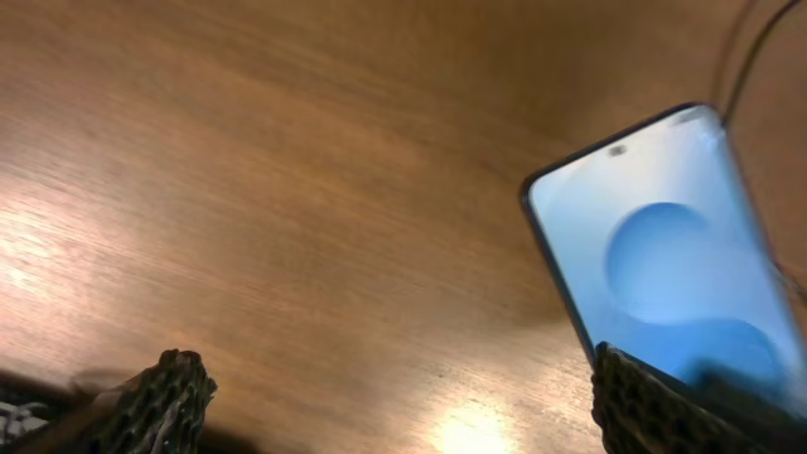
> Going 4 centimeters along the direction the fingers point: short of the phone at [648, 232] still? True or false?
True
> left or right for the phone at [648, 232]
Right, that's it.
